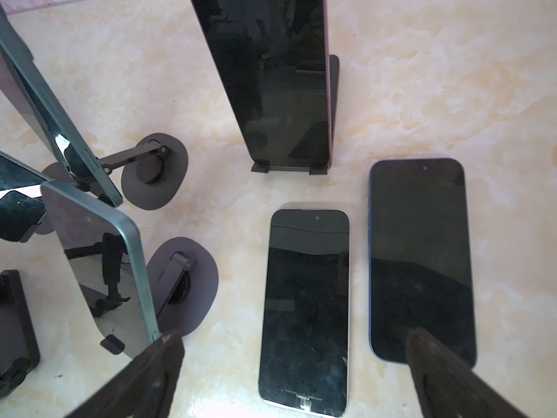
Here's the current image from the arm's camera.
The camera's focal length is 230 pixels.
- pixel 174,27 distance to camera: 13 in
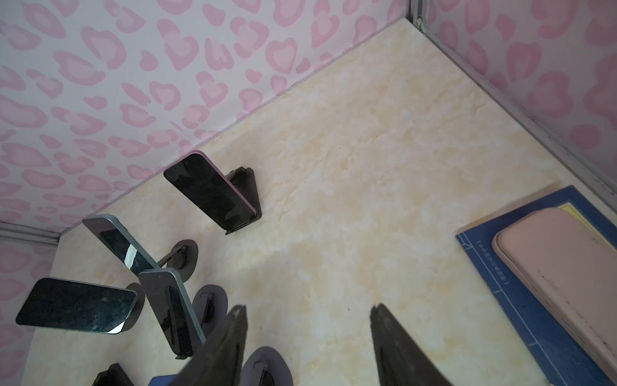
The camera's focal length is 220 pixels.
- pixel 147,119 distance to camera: 20 in
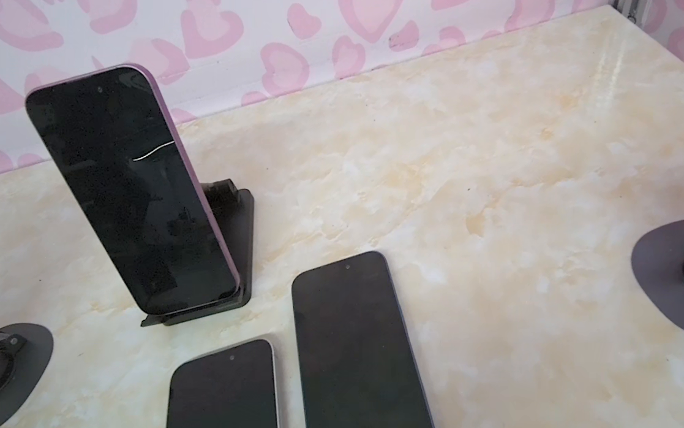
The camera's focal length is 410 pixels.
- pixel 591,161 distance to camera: 13 in
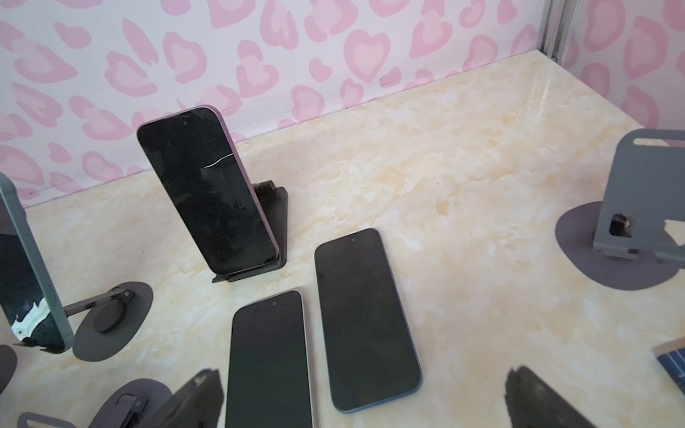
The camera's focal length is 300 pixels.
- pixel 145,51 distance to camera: 17 in
